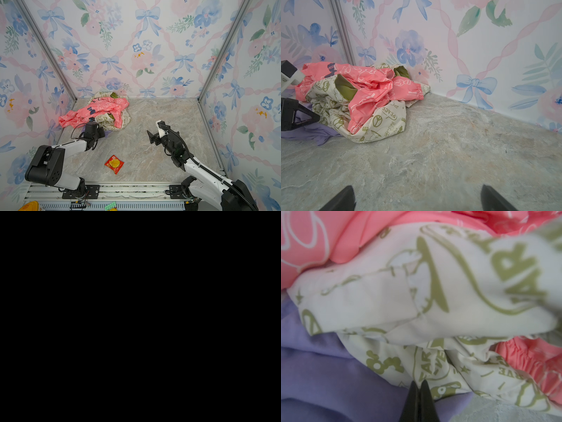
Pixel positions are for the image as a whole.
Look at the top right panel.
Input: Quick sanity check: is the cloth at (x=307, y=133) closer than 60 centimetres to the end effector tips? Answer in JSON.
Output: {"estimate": true}
